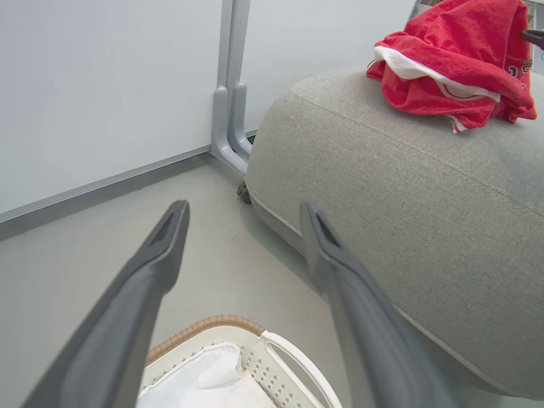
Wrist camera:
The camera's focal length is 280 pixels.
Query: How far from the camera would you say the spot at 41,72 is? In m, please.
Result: 0.420 m.
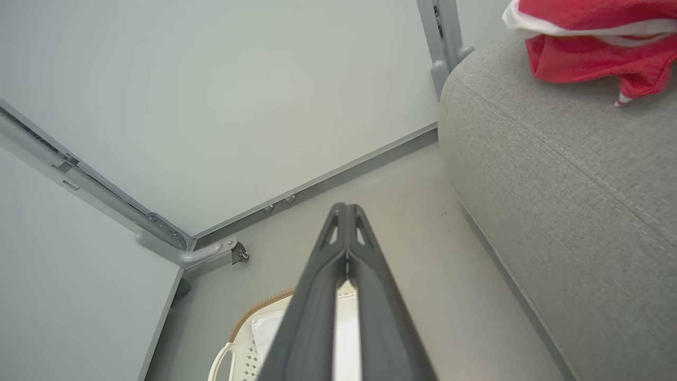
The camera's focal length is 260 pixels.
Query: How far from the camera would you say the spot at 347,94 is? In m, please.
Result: 0.694 m.
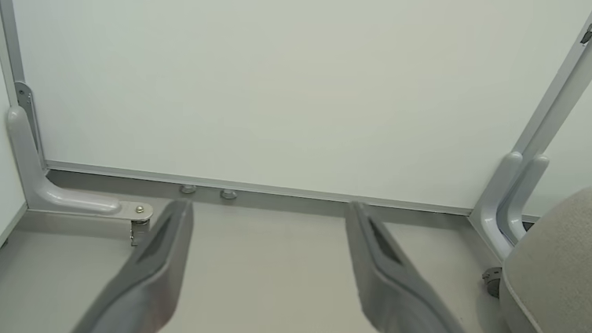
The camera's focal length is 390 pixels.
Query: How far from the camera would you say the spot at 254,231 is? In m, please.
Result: 0.865 m.
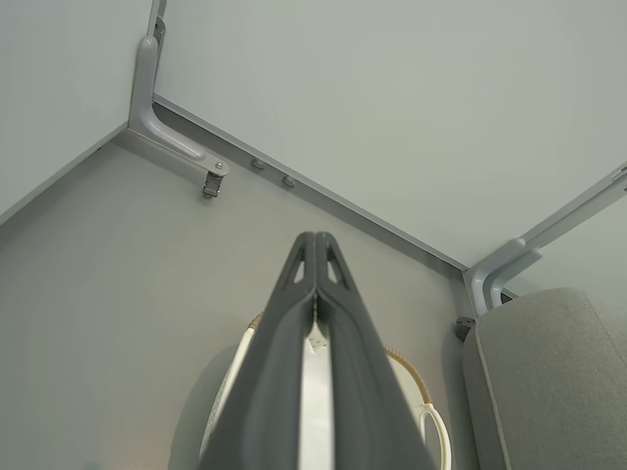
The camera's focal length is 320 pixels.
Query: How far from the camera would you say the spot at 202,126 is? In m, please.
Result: 0.813 m.
